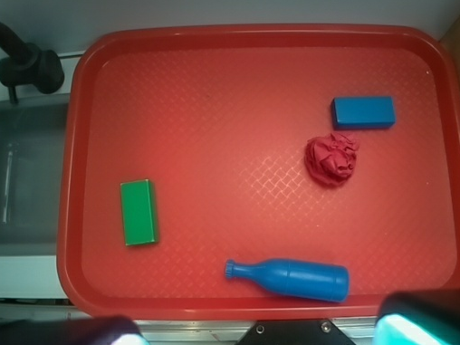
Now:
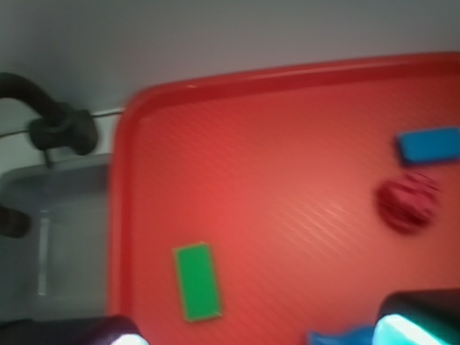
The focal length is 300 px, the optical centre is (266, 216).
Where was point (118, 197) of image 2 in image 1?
[74, 133]
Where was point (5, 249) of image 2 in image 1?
out of view
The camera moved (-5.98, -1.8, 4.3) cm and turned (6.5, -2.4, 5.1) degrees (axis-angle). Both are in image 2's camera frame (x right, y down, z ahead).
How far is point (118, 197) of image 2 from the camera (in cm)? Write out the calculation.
In image 1: (74, 133)
Lens distortion: too large to triangulate
Estimated depth ≈ 31.2 cm
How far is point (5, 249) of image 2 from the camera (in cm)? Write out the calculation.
In image 1: out of view, so can't triangulate
Estimated depth ≈ 33.0 cm
